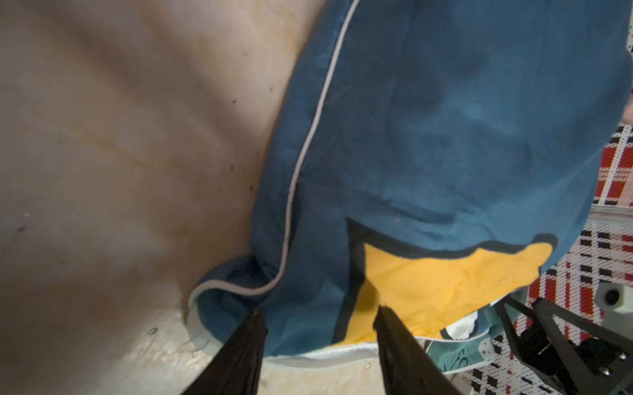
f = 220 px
Q: Which half of the photo should I crop off to keep the white piping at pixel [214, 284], right or left?
A: right
Q: Which half of the picture would contain the white piping, left or right, after a flip that keeps the left and right edges where they are?
A: left
